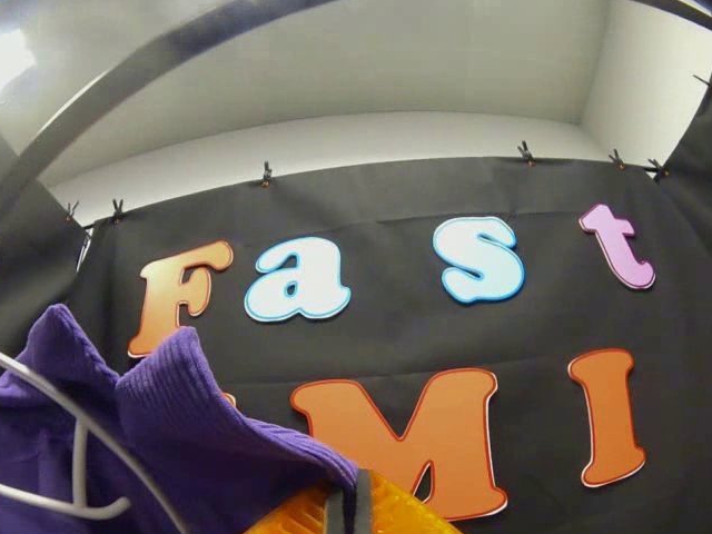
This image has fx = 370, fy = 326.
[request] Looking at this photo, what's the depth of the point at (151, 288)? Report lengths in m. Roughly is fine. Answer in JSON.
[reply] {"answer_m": 0.87}
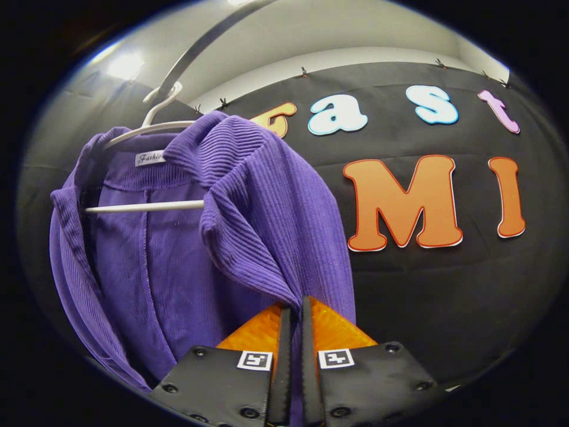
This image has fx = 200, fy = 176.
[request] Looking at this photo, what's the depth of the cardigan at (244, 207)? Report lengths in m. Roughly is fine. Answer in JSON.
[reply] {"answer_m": 0.14}
